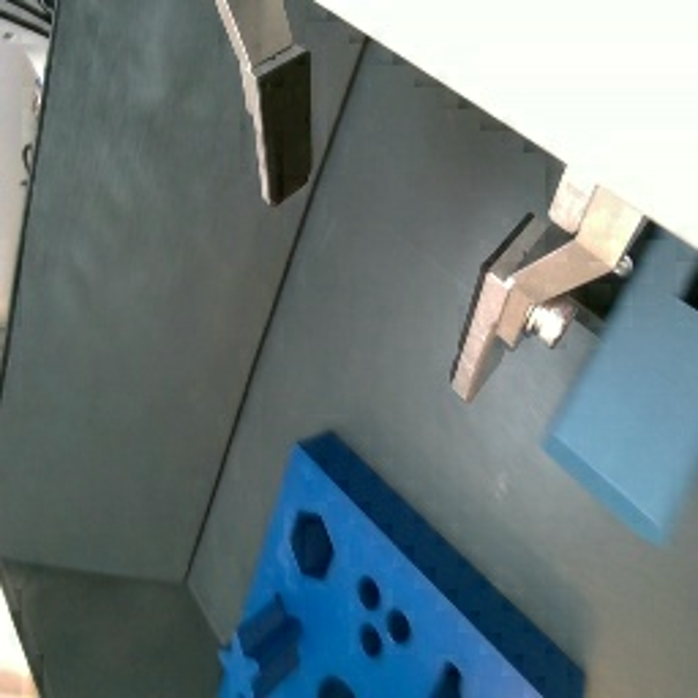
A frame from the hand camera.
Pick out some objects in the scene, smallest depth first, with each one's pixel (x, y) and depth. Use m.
1. light blue block: [628, 429], 0.177 m
2. blue board with holes: [353, 593], 0.316 m

